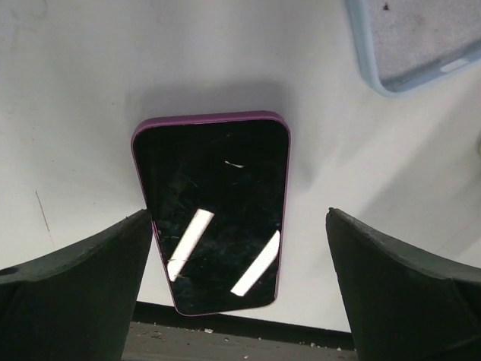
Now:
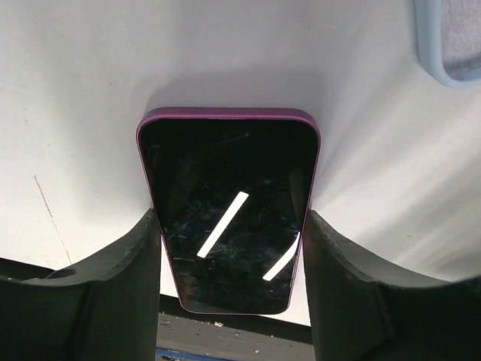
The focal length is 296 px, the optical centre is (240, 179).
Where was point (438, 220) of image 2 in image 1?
[393, 209]
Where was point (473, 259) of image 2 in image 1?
[426, 243]
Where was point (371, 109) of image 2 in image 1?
[329, 116]
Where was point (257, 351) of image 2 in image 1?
[246, 357]
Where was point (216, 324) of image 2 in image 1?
[206, 330]
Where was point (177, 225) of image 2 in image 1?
[170, 226]
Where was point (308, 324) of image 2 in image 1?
[293, 321]
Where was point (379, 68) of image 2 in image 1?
[333, 84]
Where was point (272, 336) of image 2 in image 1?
[259, 338]
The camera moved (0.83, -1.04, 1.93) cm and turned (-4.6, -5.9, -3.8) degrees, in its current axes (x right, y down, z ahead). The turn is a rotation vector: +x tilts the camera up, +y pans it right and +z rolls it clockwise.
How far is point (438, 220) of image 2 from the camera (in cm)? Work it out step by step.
Same point in image 1: (393, 209)
Lens distortion: small
Without the rotation = (393, 209) rotated by (4.6, 5.9, 3.8) degrees = (431, 198)
Shift in y = 198 − 220 = -22 px
Pixels from centre = 198 − 179 = 19 px
Depth = (focal length × move down − pixels from centre × move ahead) / shift = (296 × (-1.04) − 19 × 1.93) / (-22) = (-307.84 − 36.67) / (-22) = -344.51 / (-22) = 15.7 cm
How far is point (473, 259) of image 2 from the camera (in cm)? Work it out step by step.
Same point in image 1: (426, 243)
Lens distortion: too large to triangulate
Depth by eye ≈ 17.6 cm
